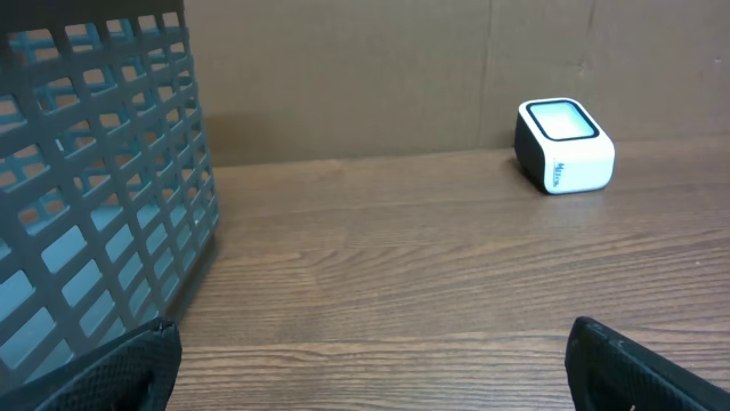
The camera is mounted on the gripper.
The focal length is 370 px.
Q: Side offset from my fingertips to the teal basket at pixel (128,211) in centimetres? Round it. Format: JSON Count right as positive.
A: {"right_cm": -16}
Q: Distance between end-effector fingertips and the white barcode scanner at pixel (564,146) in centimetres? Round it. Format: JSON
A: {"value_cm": 44}
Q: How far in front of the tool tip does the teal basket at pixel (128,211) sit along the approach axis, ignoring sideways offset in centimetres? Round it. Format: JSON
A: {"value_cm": 15}
